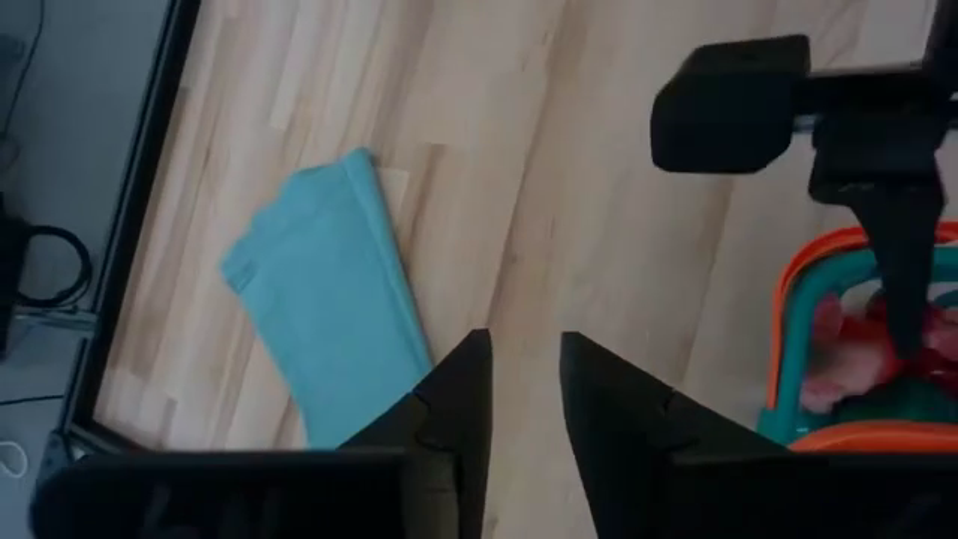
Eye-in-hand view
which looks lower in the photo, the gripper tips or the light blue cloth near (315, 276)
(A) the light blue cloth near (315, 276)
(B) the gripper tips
B
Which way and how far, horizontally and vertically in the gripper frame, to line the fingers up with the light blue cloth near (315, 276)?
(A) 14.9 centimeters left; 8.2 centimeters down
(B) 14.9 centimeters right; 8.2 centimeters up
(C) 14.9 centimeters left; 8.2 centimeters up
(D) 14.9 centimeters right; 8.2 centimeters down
A
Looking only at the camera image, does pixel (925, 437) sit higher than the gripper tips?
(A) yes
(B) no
B
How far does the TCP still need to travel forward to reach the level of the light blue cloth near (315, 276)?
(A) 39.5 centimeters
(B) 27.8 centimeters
B
